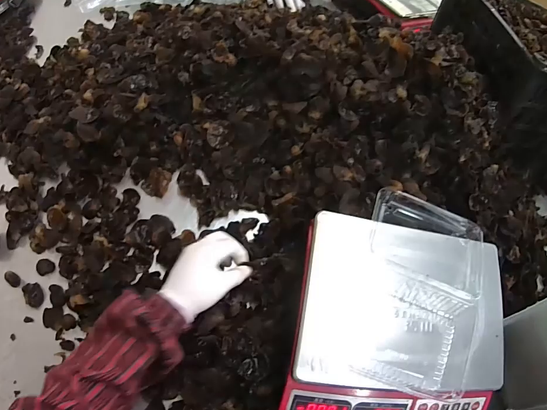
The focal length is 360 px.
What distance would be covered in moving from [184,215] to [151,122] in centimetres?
17.2

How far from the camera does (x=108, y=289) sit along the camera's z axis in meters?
0.465

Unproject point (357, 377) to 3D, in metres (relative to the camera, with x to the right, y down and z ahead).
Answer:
(0.097, 0.198, 0.371)

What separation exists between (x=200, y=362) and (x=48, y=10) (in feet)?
3.644

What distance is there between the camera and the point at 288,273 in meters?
0.494

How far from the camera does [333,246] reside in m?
0.457

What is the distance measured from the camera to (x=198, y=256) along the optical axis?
1.337 ft

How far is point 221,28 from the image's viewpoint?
23.59 inches

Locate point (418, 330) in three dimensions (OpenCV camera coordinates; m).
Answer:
(0.181, 0.157, 0.406)

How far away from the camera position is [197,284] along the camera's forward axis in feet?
1.266

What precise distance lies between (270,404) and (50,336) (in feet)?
1.069

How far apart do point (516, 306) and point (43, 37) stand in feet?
4.186

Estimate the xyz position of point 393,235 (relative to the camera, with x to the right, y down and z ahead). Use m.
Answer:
(0.167, 0.043, 0.482)

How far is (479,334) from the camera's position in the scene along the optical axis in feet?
1.341

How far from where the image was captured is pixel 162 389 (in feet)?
1.353

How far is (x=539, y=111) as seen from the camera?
22.14 inches
